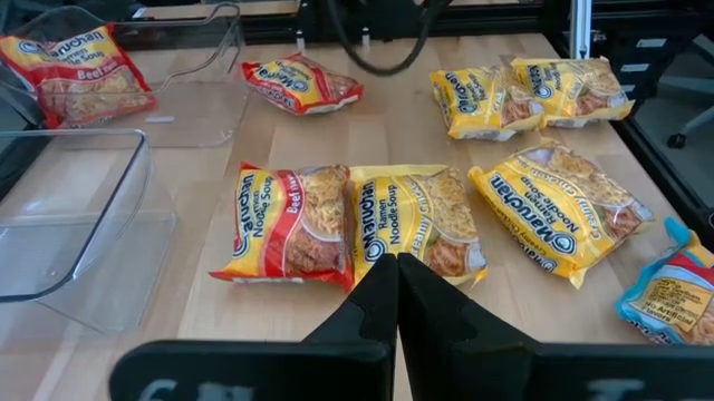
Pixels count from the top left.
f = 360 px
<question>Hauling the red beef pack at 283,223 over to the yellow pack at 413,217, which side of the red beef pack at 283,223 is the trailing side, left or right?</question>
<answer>left</answer>
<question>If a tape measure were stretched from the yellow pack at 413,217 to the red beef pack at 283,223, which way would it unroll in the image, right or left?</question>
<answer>left</answer>
